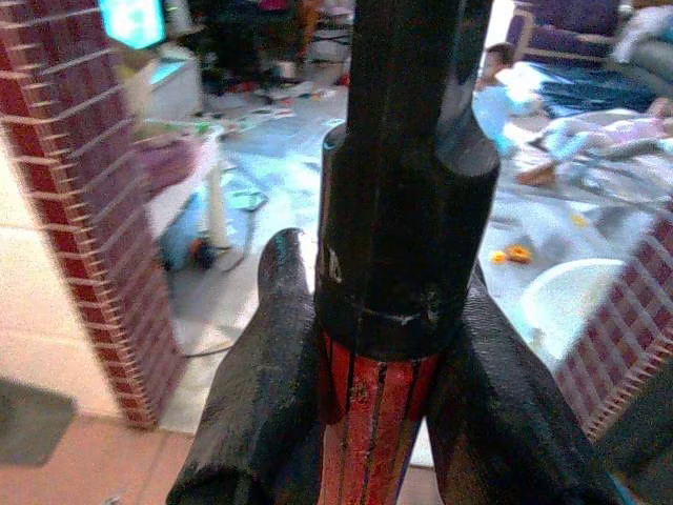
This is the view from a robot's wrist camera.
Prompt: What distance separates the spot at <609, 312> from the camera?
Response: 0.755 m.

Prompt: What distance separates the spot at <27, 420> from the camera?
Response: 0.819 m.

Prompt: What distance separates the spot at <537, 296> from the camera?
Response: 1.096 m.

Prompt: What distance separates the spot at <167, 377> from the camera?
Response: 0.884 m.

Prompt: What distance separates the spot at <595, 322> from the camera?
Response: 0.788 m.

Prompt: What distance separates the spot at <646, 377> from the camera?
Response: 0.656 m.

